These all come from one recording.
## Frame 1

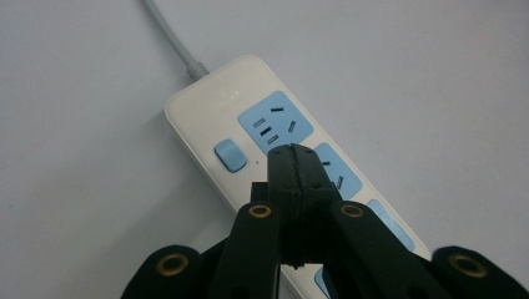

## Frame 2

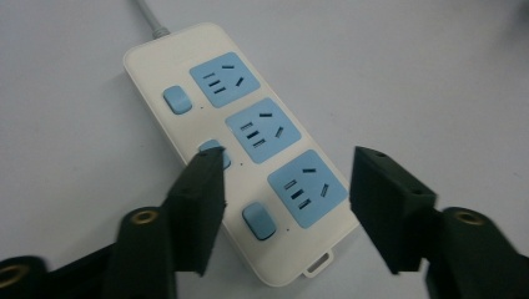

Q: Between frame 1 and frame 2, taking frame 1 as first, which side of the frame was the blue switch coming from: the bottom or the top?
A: The top
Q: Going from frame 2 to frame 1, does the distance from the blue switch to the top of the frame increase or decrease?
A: Decrease
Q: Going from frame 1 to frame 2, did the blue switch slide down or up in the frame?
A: Down
